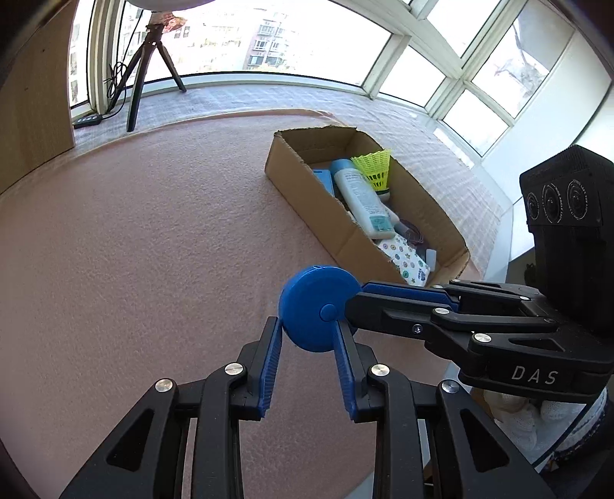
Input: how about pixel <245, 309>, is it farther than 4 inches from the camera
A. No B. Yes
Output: B. Yes
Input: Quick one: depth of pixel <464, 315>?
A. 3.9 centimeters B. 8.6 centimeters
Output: B. 8.6 centimeters
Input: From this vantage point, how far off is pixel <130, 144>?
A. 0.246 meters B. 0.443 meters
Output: A. 0.246 meters
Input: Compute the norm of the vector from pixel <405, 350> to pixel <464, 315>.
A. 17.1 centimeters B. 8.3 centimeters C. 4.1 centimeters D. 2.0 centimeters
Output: A. 17.1 centimeters
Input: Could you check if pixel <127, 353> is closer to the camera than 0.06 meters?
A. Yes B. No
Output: B. No
